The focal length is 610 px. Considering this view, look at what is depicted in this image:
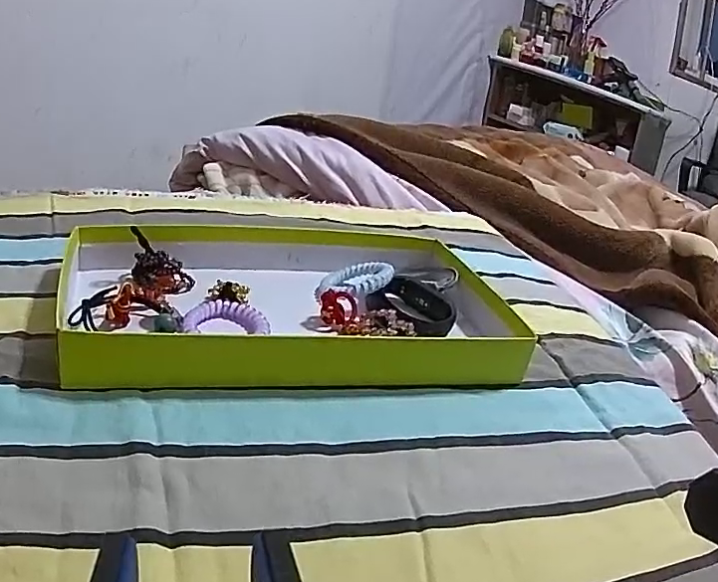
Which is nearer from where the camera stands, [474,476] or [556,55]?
[474,476]

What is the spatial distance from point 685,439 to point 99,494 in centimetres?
36.9

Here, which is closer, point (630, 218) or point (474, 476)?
point (474, 476)

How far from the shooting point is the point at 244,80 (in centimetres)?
164.3

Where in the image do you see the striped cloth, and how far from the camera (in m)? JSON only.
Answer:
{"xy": [201, 465], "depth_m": 0.256}

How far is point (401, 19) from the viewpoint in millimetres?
2019

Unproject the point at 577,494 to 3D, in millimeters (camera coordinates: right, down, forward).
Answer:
(121, 100, 299)

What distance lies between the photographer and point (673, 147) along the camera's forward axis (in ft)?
8.006

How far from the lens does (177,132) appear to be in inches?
61.07

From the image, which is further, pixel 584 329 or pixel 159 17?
pixel 159 17

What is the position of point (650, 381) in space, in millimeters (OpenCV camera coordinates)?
(229, 58, 433)

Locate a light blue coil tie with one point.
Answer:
[356, 278]

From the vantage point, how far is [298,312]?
1.303 feet

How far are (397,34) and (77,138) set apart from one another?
119.8 centimetres

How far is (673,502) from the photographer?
1.013 feet

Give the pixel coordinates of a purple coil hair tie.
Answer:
[229, 312]

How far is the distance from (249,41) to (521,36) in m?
1.443

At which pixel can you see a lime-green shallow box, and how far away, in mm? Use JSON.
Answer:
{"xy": [291, 370], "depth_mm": 316}

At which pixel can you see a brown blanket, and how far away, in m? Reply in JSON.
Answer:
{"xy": [699, 266], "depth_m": 0.804}

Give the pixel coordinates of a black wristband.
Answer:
(415, 307)

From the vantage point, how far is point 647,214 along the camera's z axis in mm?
1186

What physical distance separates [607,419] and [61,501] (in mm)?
324

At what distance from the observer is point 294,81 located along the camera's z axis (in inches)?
69.87
